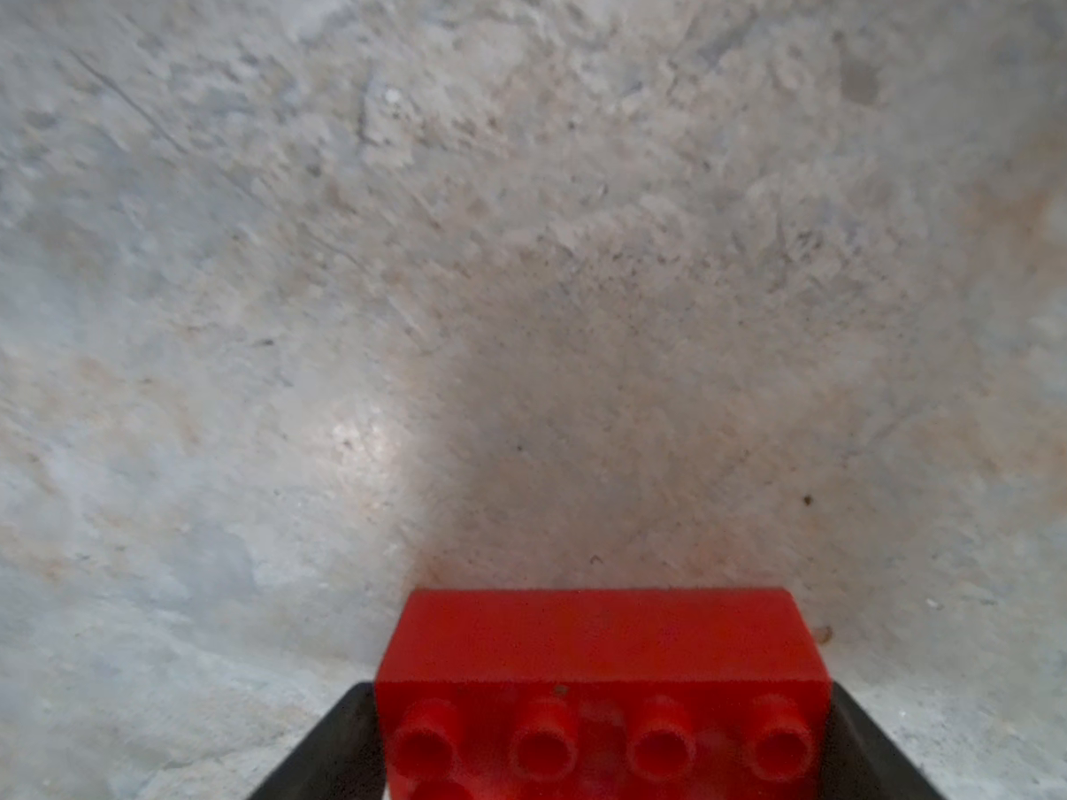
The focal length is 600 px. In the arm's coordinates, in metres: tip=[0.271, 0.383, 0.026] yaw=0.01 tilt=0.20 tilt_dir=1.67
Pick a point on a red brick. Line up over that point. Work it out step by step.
Red brick: pixel (595, 724)
Where the gripper would land: (593, 705)
Error right in the image: about 0.001 m
Error up in the image: about 0.007 m, ignoring height (the point only appears below the landing spot because of the viewpoint)
Image right, in the arm's axes = (cos(yaw), sin(yaw)) = (cos(0.01), sin(0.01)) = (1.000, 0.010)
Image up, in the arm's axes = (-sin(yaw), cos(yaw)) = (-0.010, 1.000)
Move = error right * image right + error up * image up = 0.001 * (1.000, 0.010) + 0.007 * (-0.010, 1.000) = (0.001, 0.007) m
Target = tip + move = (0.271, 0.383) + (0.001, 0.007) = (0.272, 0.390) m
Length of the move = sqrt(0.001^2 + 0.007^2) = 0.007 m
Lined up already (within 0.02 m)? 0.007 < 0.02, so yes
